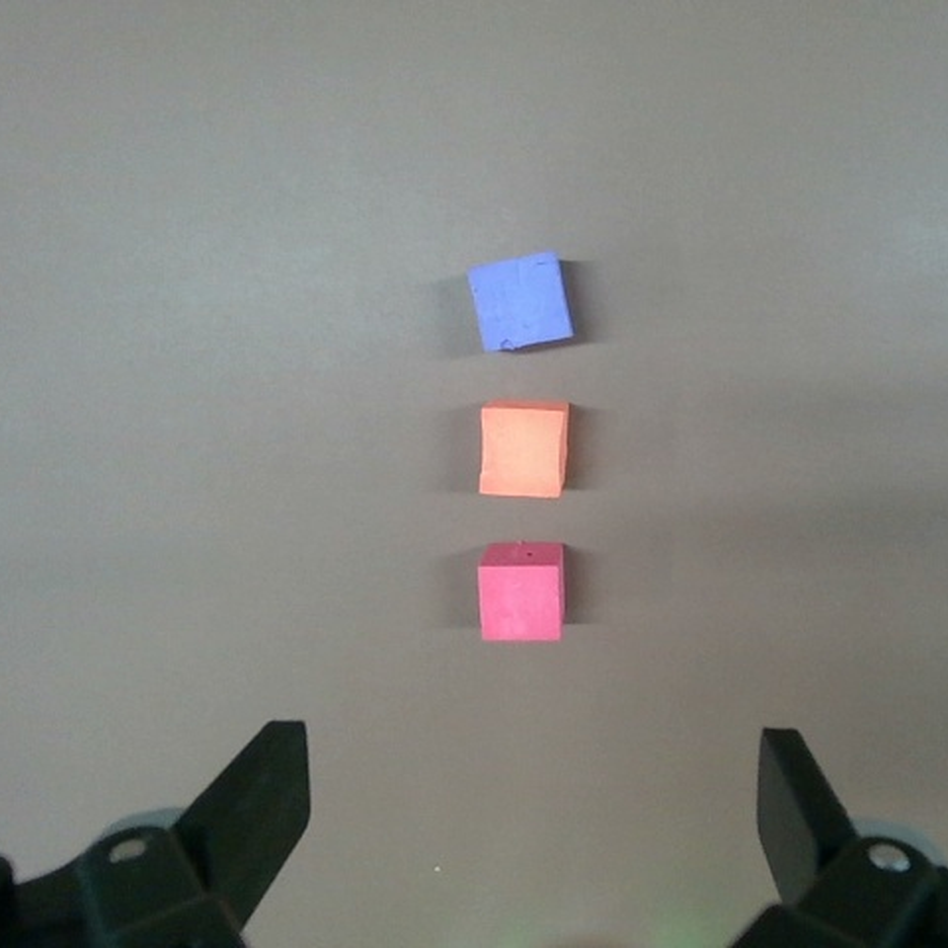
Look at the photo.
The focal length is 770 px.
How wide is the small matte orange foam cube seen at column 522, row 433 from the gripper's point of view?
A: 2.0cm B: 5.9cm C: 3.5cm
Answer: B
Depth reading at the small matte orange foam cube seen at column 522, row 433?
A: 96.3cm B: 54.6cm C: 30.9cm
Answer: B
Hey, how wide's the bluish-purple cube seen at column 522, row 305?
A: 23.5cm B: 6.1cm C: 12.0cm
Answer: B
